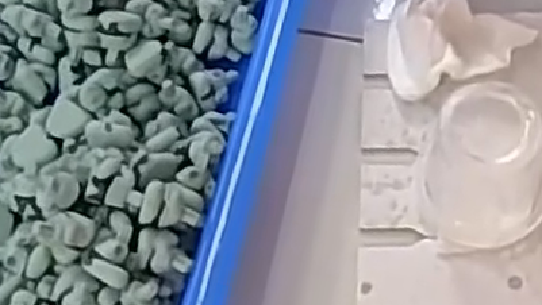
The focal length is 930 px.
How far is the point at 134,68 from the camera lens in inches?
10.57

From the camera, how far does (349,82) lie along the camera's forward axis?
27.9 cm

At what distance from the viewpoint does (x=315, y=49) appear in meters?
0.286

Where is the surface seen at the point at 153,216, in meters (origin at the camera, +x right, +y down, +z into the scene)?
(-0.028, 0.016, 0.233)

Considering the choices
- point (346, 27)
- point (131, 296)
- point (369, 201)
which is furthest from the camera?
point (346, 27)

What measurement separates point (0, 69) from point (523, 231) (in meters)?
0.159

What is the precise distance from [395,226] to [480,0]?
79mm

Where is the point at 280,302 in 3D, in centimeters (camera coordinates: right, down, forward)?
(0.3, 4.0, 25.1)

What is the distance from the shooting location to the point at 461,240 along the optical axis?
0.819 ft

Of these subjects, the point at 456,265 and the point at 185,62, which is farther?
the point at 185,62

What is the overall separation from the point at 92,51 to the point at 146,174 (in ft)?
0.173

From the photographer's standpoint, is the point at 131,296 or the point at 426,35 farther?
the point at 426,35

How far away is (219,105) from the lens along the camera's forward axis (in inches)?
10.83

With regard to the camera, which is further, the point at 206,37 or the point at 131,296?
the point at 206,37

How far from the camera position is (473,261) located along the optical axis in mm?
248

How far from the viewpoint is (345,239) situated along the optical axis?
0.257m

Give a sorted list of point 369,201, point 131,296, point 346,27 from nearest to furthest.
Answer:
point 131,296 → point 369,201 → point 346,27

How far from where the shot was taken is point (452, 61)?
0.264 metres

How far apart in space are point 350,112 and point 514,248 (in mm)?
63

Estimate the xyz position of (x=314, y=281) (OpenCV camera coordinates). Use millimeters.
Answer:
(12, 35, 253)

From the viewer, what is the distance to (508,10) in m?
0.282

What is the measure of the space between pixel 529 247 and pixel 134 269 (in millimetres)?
104

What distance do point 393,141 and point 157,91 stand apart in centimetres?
7.0
